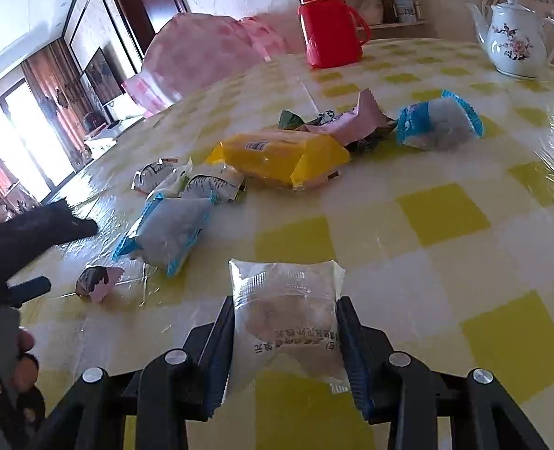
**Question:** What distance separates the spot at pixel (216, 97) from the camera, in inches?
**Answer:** 26.6 inches.

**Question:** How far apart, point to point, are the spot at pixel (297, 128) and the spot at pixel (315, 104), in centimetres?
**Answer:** 16.5 centimetres.

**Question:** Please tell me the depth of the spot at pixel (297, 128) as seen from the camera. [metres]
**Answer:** 0.276 metres.

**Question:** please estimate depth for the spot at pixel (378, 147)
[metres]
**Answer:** 0.265 metres.

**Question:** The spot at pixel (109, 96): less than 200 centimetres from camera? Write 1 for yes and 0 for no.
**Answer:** 0

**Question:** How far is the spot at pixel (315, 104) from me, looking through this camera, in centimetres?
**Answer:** 41.0 centimetres.

